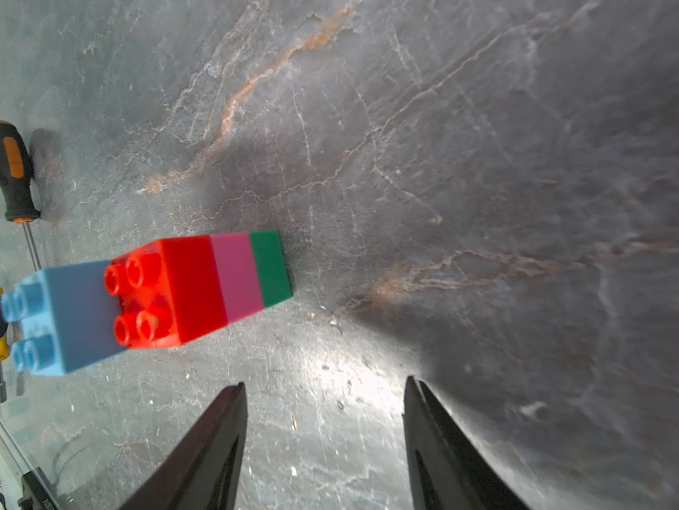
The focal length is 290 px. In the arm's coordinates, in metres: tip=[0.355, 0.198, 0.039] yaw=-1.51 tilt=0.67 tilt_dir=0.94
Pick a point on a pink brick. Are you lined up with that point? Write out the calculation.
Pink brick: pixel (239, 284)
Spot straight below the gripper: (367, 376)
Error right in the image ≈ -0.041 m
Error up in the image ≈ 0.037 m
Image right, in the arm's axes = (cos(yaw), sin(yaw)) = (cos(-1.51), sin(-1.51)) = (0.061, -0.998)
Image up, in the arm's axes = (-sin(yaw), cos(yaw)) = (0.998, 0.061)
Move = error right × image right + error up × image up = -0.041 × (0.061, -0.998) + 0.037 × (0.998, 0.061) = (0.034, 0.043) m
Goal = tip + move = (0.355, 0.198) + (0.034, 0.043) = (0.389, 0.241) m
Length of the move = √(0.034² + 0.043²) = 0.055 m
Lined up (within 0.02 m)? 0.055 ≥ 0.02, so no
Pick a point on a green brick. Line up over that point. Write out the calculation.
Green brick: pixel (273, 279)
Spot straight below the gripper: (367, 376)
Error right in the image ≈ -0.040 m
Error up in the image ≈ 0.036 m
Image right, in the arm's axes = (cos(yaw), sin(yaw)) = (cos(-1.51), sin(-1.51)) = (0.061, -0.998)
Image up, in the arm's axes = (-sin(yaw), cos(yaw)) = (0.998, 0.061)
Move = error right × image right + error up × image up = -0.040 × (0.061, -0.998) + 0.036 × (0.998, 0.061) = (0.033, 0.042) m
Goal = tip + move = (0.355, 0.198) + (0.033, 0.042) = (0.388, 0.240) m
Length of the move = √(0.033² + 0.042²) = 0.053 m
Already lined up (within 0.02 m)? 0.053 ≥ 0.02, so no
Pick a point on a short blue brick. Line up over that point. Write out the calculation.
Short blue brick: pixel (64, 309)
Spot straight below the gripper: (367, 376)
Error right in the image ≈ -0.073 m
Error up in the image ≈ 0.033 m
Image right, in the arm's axes = (cos(yaw), sin(yaw)) = (cos(-1.51), sin(-1.51)) = (0.061, -0.998)
Image up, in the arm's axes = (-sin(yaw), cos(yaw)) = (0.998, 0.061)
Move = error right × image right + error up × image up = -0.073 × (0.061, -0.998) + 0.033 × (0.998, 0.061) = (0.028, 0.075) m
Goal = tip + move = (0.355, 0.198) + (0.028, 0.075) = (0.383, 0.273) m
Length of the move = √(0.028² + 0.075²) = 0.080 m
Already lined up (within 0.02 m)? 0.080 ≥ 0.02, so no
